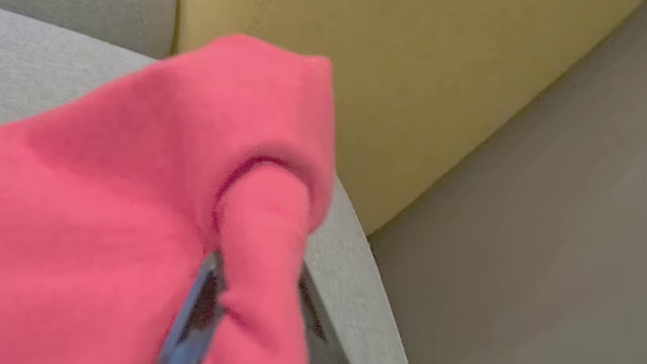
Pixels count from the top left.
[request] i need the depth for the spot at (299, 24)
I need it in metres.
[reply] 0.398 metres, roughly.
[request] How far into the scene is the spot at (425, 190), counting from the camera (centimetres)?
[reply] Approximately 61.2 centimetres.
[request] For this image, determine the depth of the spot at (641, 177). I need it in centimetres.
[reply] The spot at (641, 177) sits about 45.1 centimetres away.
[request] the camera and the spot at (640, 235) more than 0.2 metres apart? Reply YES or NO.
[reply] YES
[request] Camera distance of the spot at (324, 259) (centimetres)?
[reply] Maybe 28.0 centimetres.
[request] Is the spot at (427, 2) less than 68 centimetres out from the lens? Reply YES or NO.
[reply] YES
